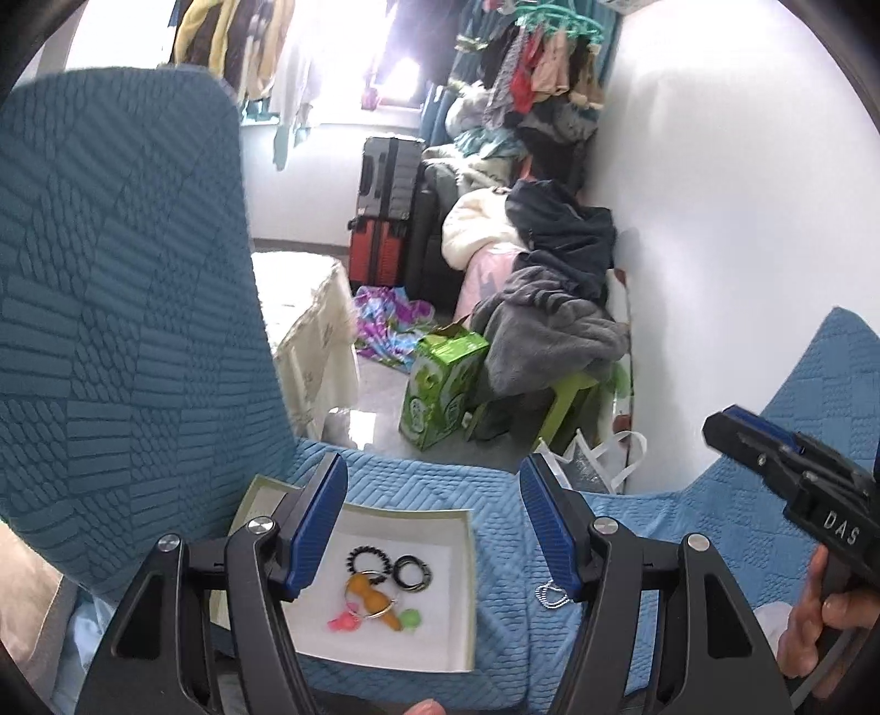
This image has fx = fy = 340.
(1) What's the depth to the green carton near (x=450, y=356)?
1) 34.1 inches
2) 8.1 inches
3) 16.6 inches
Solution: 1
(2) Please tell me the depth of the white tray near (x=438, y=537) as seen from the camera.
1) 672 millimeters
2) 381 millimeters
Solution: 2
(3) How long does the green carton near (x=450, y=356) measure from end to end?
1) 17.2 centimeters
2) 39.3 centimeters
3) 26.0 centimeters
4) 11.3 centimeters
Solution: 2
